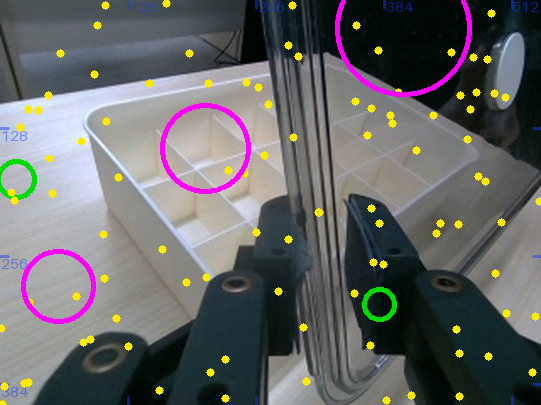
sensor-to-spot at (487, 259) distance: 0.348 m
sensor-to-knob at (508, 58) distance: 0.207 m
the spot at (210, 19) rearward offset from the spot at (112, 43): 0.237 m
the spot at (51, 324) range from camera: 0.230 m
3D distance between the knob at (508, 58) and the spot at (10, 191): 0.366 m
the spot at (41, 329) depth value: 0.227 m
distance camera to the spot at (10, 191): 0.300 m
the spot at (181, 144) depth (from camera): 0.338 m
